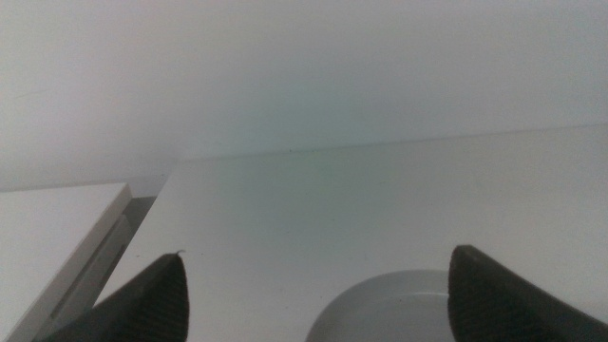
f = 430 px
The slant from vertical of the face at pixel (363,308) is 88°.
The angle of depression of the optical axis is 27°.
